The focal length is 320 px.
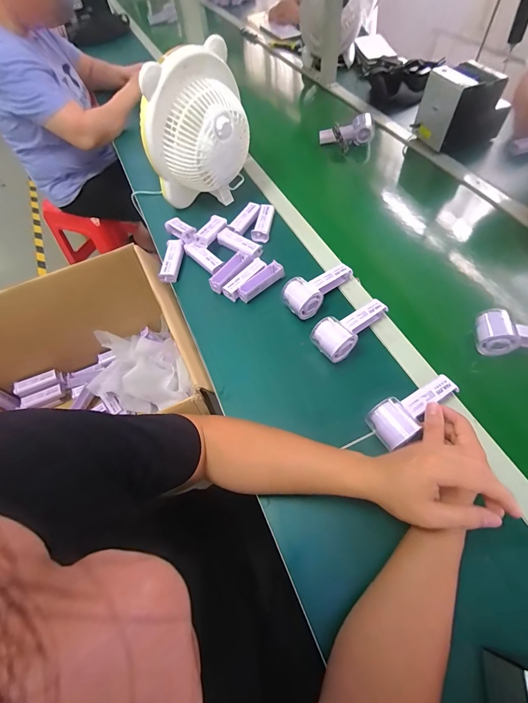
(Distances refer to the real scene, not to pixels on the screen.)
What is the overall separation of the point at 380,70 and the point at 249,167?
541 mm

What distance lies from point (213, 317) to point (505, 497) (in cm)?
54.0

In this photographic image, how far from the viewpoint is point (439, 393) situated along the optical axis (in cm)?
47.7

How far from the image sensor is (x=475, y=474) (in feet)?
1.041

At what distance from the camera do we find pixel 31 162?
1118mm

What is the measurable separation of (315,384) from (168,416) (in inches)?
9.76

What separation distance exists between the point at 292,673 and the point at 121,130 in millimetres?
1401

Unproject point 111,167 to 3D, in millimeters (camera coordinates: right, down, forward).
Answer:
(-558, -675, 1183)

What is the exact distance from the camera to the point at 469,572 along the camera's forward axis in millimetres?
423

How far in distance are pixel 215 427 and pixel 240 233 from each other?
47.8cm

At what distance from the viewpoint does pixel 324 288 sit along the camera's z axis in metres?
0.612

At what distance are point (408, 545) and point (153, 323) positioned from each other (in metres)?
0.786

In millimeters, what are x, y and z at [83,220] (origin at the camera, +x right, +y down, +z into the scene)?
(-739, -535, 1317)

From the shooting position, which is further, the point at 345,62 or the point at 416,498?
the point at 345,62

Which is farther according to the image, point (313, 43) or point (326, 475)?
point (313, 43)

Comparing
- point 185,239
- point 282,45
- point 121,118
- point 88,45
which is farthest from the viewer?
point 88,45

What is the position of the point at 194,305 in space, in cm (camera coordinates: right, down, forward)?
(-14.8, -9.9, 69.0)

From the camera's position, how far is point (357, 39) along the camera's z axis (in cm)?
117.2

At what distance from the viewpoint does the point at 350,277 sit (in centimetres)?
64.0

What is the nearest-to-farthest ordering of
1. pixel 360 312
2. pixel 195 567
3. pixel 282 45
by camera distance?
pixel 195 567
pixel 360 312
pixel 282 45

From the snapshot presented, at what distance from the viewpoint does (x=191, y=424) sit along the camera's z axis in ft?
1.424

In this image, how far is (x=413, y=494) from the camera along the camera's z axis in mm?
331
